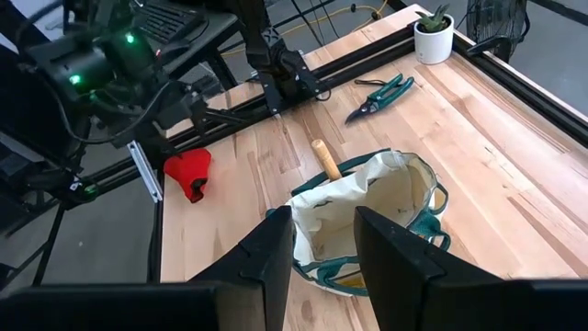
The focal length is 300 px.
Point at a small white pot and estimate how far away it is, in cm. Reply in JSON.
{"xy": [434, 44], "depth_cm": 61.2}
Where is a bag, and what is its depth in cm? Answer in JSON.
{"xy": [395, 187], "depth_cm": 39.6}
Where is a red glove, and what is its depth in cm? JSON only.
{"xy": [186, 165], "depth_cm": 62.8}
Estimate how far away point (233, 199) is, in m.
0.60
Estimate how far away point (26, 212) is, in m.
2.31
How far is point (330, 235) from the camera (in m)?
0.45
